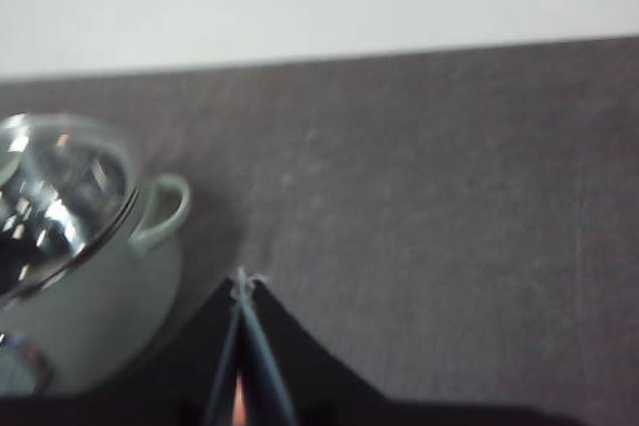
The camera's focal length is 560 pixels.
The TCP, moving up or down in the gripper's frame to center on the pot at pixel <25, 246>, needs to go 0.177 metres down.
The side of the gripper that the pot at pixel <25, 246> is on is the left.
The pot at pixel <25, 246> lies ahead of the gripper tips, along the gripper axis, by 0.356 metres.
